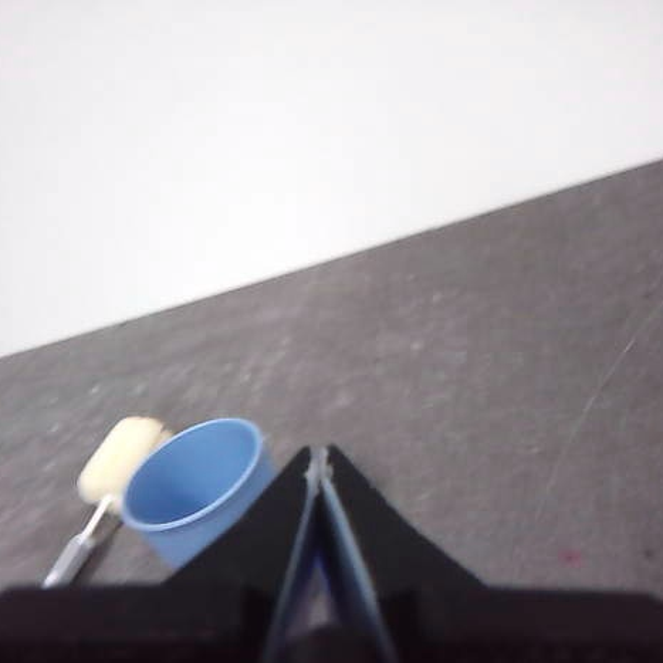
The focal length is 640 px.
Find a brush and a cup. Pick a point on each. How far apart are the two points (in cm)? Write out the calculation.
Brush: at (111, 476), depth ≈ 52.5 cm
Cup: at (192, 490), depth ≈ 38.0 cm
Offset across the image ≈ 9.7 cm
Depth offset = 52.5 - 38.0 = 14.5 cm
Total distance = √(offset across the image² + depth offset²) = √(9.7² + 14.5²) = 17.4 cm
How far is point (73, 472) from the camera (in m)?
0.611
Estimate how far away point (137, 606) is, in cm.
5.5
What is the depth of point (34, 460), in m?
0.663
